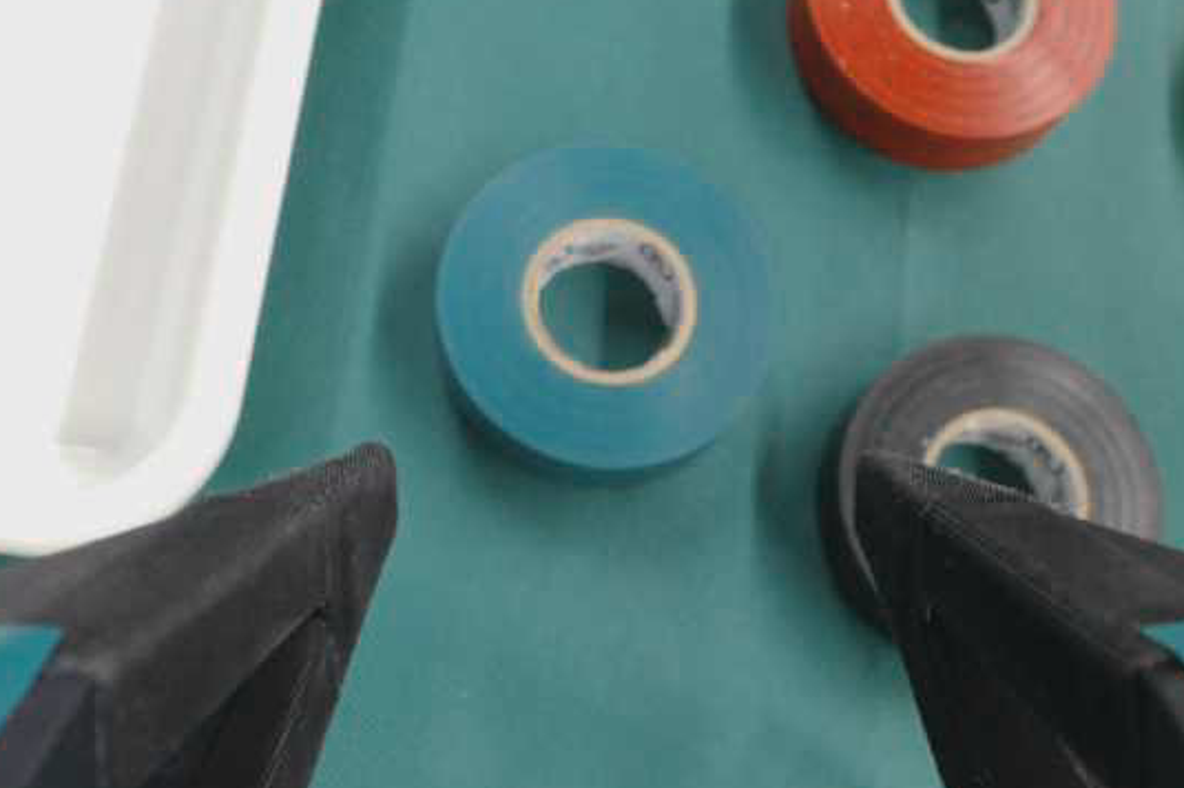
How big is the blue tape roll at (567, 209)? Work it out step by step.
Actual span ≈ 6.9 cm
Edge pixels: (437, 312), (766, 312)
Apparent span = 766 - 437 = 329 px
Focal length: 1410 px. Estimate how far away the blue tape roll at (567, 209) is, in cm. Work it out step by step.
Depth = focal length · actual span / apparent span = 1410 · 6.9 / 329 = 29.6 cm
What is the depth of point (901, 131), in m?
0.318
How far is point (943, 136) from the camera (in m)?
0.316
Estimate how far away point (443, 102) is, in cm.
31.9
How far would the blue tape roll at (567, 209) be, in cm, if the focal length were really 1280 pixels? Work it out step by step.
Depth = focal length · actual span / apparent span = 1280 · 6.9 / 329 = 26.8 cm
